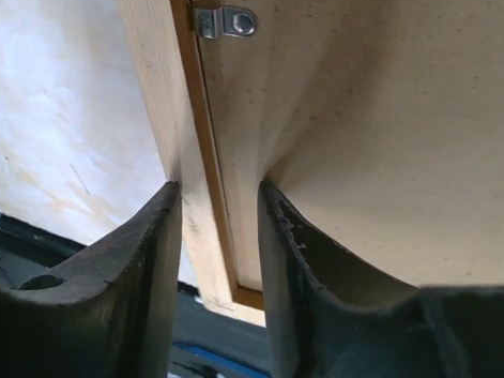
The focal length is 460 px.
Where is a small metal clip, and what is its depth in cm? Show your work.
Pixel: (230, 21)
Edges: (194, 22), (256, 20)
Size in pixels = sqrt((256 - 194)^2 + (22 - 20)^2) = 62 px
Real size ≈ 1.7 cm
Distance from the camera = focal length * real size / size in pixels = 460 * 1.7 / 62 = 12.6 cm
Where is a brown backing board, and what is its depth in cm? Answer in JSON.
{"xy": [447, 96], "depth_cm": 11.2}
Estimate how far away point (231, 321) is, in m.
0.240
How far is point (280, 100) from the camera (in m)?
0.129
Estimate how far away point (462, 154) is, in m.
0.121
